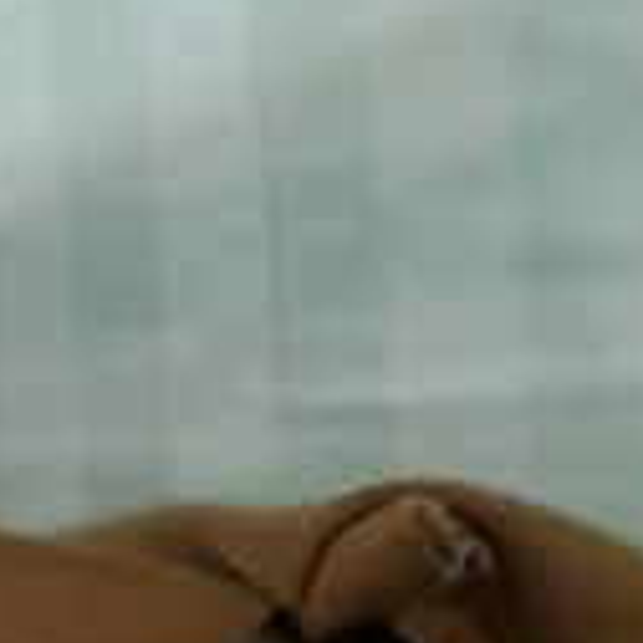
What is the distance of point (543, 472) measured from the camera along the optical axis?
27.6 centimetres

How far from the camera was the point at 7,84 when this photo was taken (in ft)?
1.242

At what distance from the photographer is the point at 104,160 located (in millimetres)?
356

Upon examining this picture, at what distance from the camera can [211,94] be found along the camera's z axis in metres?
0.330

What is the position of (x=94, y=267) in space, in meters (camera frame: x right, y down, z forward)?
(-0.070, -0.016, 0.362)

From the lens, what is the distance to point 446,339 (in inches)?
11.40

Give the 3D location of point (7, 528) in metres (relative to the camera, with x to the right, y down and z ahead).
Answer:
(-0.107, 0.071, 0.394)

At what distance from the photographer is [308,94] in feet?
1.017

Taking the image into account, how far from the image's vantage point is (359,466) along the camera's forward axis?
0.310m

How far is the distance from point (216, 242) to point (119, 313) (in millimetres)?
45

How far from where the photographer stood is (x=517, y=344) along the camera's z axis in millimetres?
278

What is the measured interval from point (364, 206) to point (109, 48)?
0.103 meters

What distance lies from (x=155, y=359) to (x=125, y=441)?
2.9cm

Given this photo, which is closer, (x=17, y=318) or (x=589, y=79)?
(x=589, y=79)

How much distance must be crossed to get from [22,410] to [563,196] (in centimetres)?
20.3

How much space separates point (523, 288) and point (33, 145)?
176 millimetres

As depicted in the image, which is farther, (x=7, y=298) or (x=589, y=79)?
(x=7, y=298)

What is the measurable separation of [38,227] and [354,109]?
0.125 meters

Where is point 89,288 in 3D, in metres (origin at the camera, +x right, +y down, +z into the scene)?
(-0.072, -0.010, 0.364)

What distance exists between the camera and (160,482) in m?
0.352
